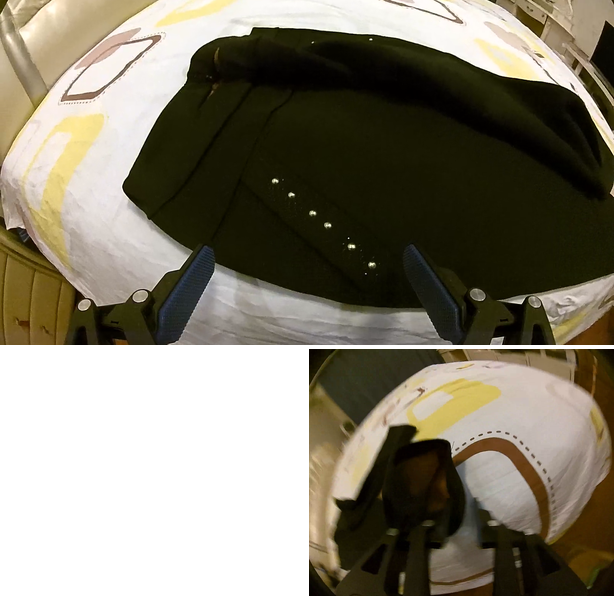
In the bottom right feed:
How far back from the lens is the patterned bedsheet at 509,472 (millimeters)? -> Estimated at 113 millimeters.
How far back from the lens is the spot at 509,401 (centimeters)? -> The depth is 16 centimeters.
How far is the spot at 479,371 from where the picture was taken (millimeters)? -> Maybe 268 millimeters.
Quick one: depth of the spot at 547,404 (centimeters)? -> I'd say 13 centimeters.
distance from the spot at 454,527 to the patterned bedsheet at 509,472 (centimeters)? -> I get 8 centimeters.
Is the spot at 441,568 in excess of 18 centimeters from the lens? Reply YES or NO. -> NO
